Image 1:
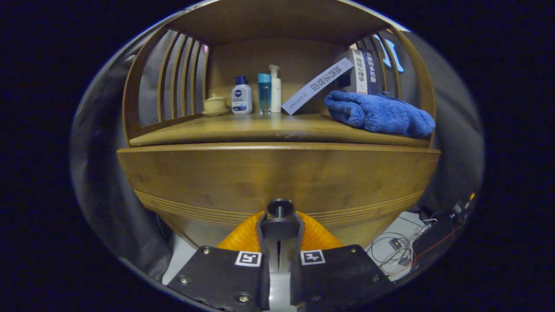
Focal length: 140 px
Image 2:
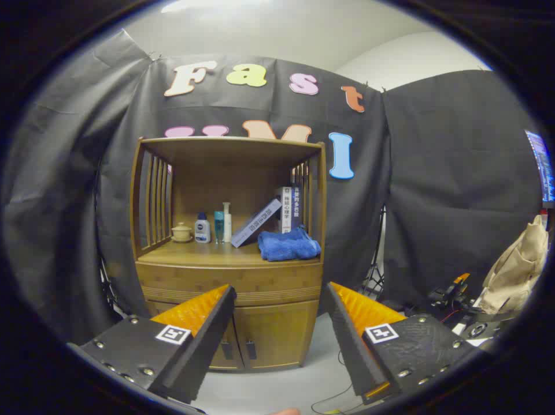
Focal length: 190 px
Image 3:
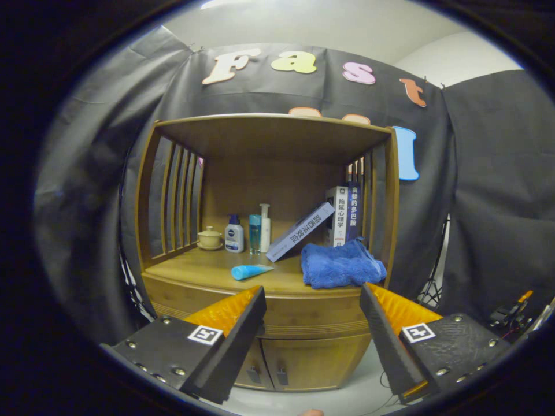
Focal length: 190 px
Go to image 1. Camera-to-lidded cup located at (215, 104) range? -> Its depth is about 14.1 inches.
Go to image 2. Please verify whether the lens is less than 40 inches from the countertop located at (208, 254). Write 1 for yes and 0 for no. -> 1
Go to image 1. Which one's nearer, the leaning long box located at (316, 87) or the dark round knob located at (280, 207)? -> It's the dark round knob.
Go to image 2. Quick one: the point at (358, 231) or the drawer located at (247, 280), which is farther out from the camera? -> I'd go with the point at (358, 231).
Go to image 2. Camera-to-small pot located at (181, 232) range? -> Looks like 26.9 inches.
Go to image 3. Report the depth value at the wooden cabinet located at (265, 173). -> I'd say 27.2 inches.
